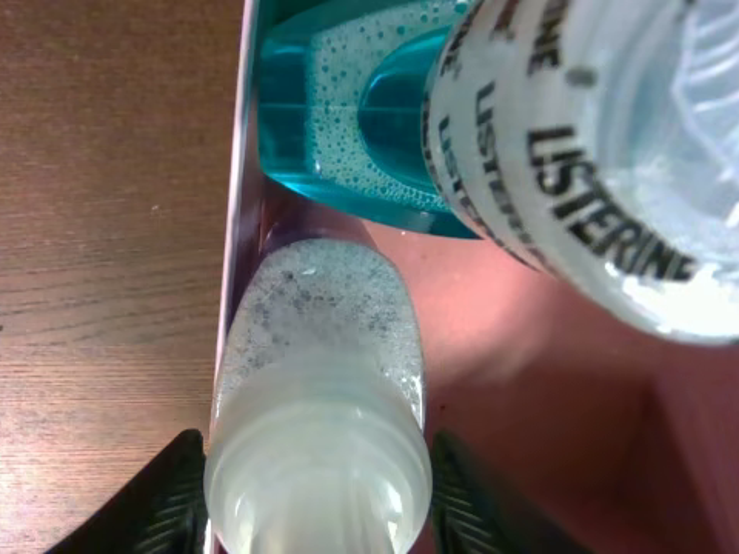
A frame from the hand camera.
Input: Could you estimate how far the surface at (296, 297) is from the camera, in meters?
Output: 0.094 meters, roughly.
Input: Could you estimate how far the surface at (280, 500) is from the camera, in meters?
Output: 0.075 meters, roughly.
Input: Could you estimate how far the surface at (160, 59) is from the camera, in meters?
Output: 0.184 meters, roughly.
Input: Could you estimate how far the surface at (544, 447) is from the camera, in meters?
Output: 0.249 meters, roughly.
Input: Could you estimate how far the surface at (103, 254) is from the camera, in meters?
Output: 0.202 meters, roughly.
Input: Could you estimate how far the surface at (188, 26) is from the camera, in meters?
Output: 0.182 meters, roughly.
